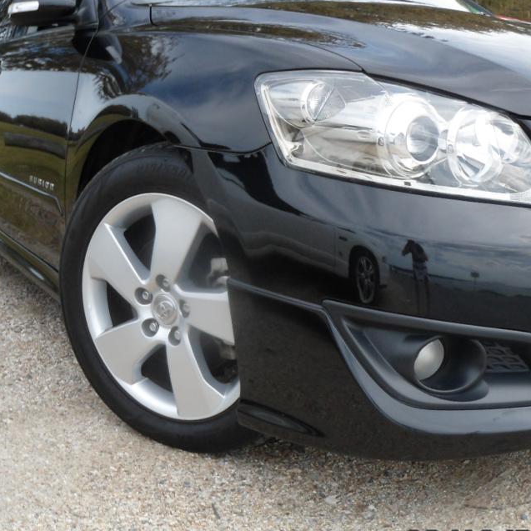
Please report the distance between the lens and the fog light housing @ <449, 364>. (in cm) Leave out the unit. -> 197.2
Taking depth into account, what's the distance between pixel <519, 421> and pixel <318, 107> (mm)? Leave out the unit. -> 756
